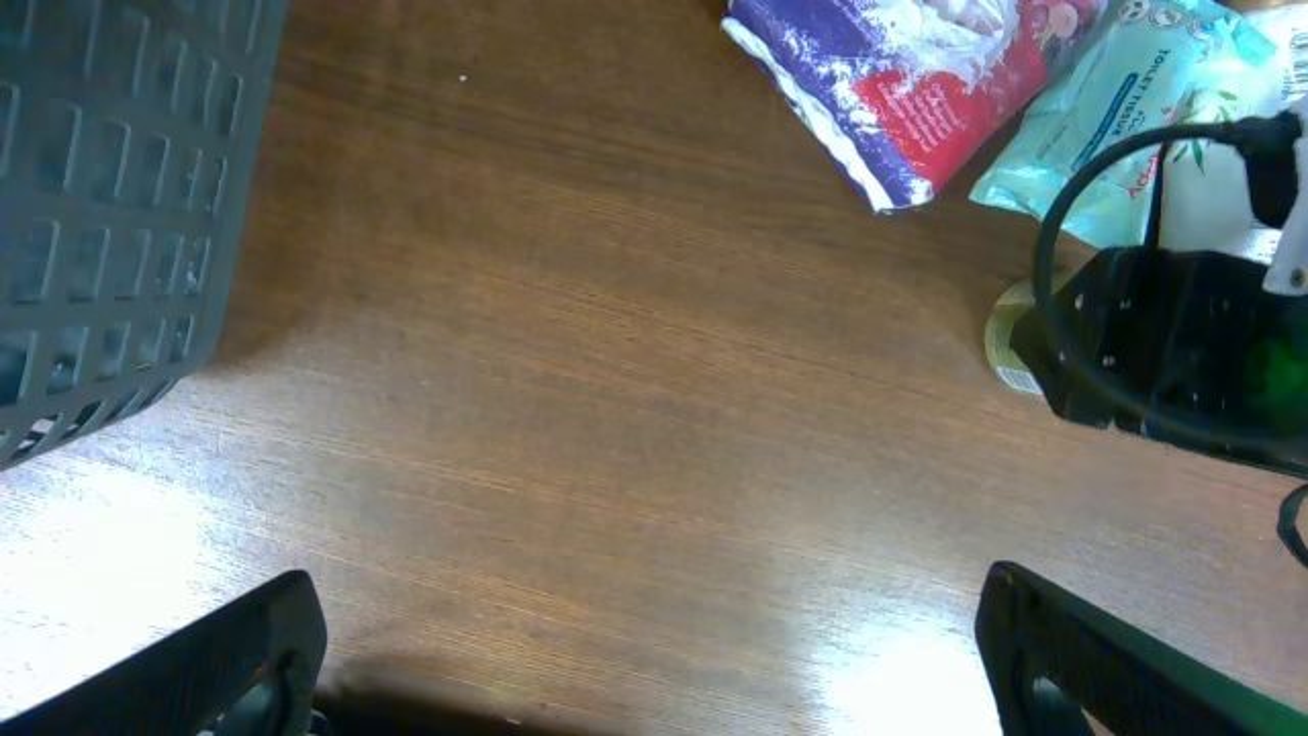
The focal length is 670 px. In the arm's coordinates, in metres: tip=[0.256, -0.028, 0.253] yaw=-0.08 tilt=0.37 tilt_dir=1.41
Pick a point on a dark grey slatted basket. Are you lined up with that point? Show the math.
Dark grey slatted basket: at (133, 74)
Spot straight below the gripper: (637, 391)
Offset right in the image ≈ -0.178 m
Offset up in the image ≈ 0.123 m
Image right, in the arm's axes = (cos(yaw), sin(yaw)) = (cos(-0.08), sin(-0.08)) = (0.997, -0.080)
Image up, in the arm's axes = (-sin(yaw), cos(yaw)) = (0.080, 0.997)
Move = offset right × image right + offset up × image up = -0.178 × (0.997, -0.080) + 0.123 × (0.080, 0.997) = (-0.168, 0.137) m
Target = tip + move = (0.256, -0.028) + (-0.168, 0.137) = (0.088, 0.109) m
Length of the move = √((-0.168)² + 0.137²) = 0.217 m
Lined up (within 0.02 m)? 0.217 ≥ 0.02, so no
